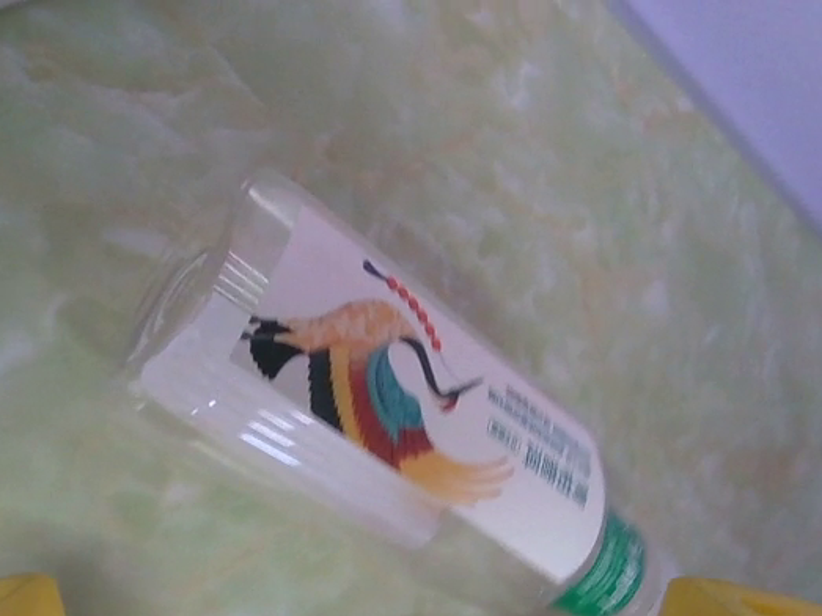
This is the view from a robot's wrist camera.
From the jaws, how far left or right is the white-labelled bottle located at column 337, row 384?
0.005 meters left
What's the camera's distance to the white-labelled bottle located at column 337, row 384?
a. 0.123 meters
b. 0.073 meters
a
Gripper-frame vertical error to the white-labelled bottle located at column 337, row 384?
0.011 meters up
